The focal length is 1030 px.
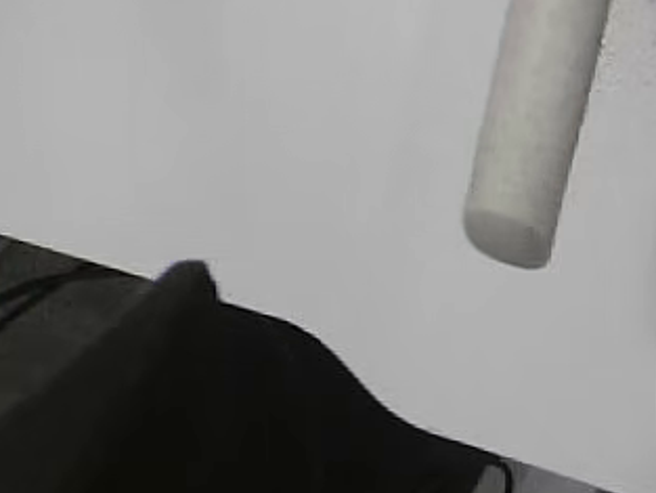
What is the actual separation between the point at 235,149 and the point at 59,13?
8.6 centimetres

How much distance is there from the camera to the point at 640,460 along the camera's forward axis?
355 millimetres

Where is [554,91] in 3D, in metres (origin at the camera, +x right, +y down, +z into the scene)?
(0.042, -0.029, 0.186)

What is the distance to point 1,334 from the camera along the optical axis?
1338mm

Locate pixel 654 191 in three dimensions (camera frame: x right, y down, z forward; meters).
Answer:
(0.107, -0.017, 0.329)

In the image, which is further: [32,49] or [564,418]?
[32,49]

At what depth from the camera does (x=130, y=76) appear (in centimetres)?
39.1

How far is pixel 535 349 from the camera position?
359 millimetres

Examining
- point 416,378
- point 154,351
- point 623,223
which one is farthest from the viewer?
point 416,378

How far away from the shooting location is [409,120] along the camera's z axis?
0.355 meters

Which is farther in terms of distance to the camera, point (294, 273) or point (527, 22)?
point (294, 273)

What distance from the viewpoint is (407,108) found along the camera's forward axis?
354 millimetres

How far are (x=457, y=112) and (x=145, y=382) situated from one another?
265mm

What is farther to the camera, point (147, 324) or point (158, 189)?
point (158, 189)

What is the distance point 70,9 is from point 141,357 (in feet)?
1.057

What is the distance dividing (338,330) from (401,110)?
86mm

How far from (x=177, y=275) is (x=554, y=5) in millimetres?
100

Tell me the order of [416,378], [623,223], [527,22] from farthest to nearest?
[416,378] → [623,223] → [527,22]

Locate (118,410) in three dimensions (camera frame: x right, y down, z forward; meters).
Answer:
(-0.017, 0.013, 0.092)

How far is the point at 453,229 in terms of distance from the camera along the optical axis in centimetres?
35.9

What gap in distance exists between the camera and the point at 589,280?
0.345m

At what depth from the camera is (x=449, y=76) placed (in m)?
0.346

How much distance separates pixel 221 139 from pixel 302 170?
3.4cm
